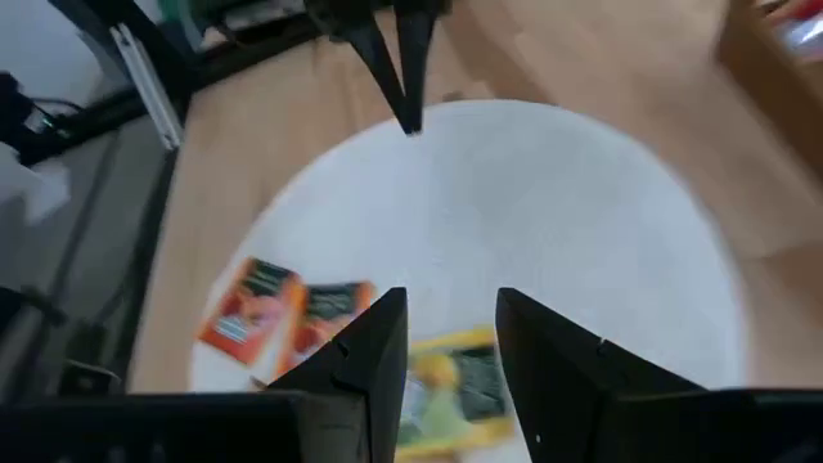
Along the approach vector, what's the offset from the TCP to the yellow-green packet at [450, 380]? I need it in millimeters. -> approximately 102 mm
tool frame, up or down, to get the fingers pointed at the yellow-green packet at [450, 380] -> down
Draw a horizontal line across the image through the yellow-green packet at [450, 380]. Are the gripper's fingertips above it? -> yes
